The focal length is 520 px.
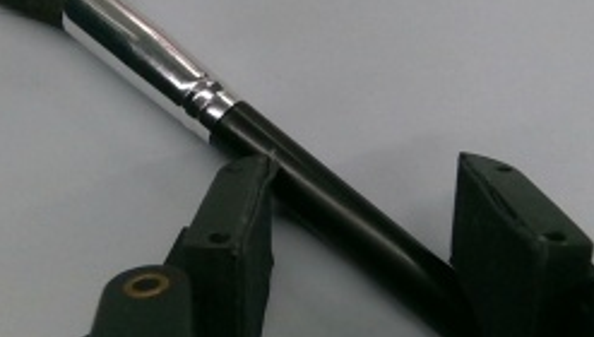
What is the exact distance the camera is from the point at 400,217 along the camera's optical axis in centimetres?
11.3

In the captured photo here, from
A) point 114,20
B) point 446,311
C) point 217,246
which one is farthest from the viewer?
point 114,20

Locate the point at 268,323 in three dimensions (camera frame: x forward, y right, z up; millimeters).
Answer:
(104, -6, -31)

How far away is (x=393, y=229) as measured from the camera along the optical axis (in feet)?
0.308

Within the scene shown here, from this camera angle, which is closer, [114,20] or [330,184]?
[330,184]

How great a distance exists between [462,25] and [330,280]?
0.074 metres

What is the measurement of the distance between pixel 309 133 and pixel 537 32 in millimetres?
66

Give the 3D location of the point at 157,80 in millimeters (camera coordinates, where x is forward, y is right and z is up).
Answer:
(116, -31, 19)

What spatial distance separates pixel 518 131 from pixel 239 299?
0.084m

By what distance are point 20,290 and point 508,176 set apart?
0.311ft

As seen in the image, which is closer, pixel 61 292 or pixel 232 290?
pixel 232 290

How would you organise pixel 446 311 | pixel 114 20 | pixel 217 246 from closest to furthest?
pixel 217 246, pixel 446 311, pixel 114 20

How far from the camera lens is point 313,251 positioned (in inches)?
4.07

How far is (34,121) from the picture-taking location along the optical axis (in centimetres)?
11.9

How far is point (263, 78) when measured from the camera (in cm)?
12.5

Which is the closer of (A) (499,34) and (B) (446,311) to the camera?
(B) (446,311)

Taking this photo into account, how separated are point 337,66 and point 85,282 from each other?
0.243 ft

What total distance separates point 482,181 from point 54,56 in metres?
0.102

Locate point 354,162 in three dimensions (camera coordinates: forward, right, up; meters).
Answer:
(0.117, 0.013, 0.001)

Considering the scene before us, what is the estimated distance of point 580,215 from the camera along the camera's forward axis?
0.114 meters

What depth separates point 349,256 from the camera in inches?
3.89

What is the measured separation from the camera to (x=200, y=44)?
0.128 m

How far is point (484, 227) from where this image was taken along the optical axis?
0.080 m
